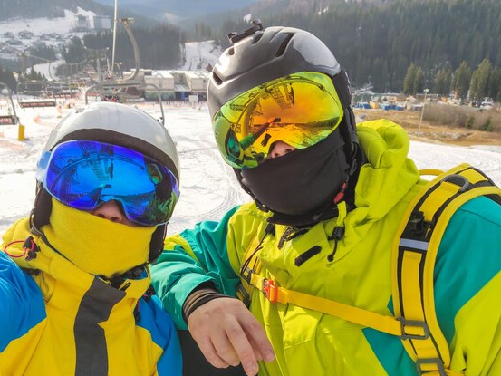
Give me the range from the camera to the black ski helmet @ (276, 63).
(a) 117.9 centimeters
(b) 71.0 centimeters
(b) 71.0 centimeters
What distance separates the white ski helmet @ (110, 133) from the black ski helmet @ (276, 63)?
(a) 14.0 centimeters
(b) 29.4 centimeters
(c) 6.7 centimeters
(b) 29.4 centimeters
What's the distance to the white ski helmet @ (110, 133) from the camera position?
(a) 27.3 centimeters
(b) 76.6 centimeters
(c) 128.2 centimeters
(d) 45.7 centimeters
(b) 76.6 centimeters
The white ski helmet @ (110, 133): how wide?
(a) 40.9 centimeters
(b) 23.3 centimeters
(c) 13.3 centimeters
(b) 23.3 centimeters
